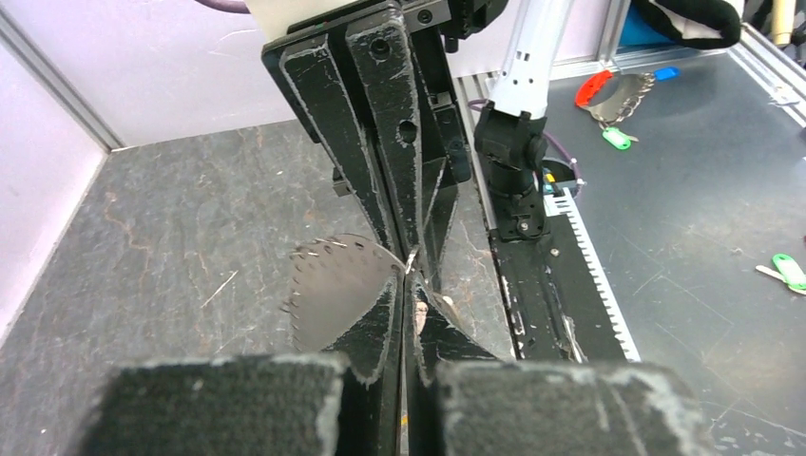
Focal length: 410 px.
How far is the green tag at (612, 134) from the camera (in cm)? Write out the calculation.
True span ≈ 4.9 cm
Opposite edges: (604, 128), (628, 147)
Span in the image = sqrt((628 - 604)^2 + (147 - 128)^2) = 31 px
Distance = focal length * true span / span in the image = 410 * 4.9 / 31 = 64.8 cm
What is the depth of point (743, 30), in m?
0.770
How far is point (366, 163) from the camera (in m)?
0.169
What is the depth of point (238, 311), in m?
0.560
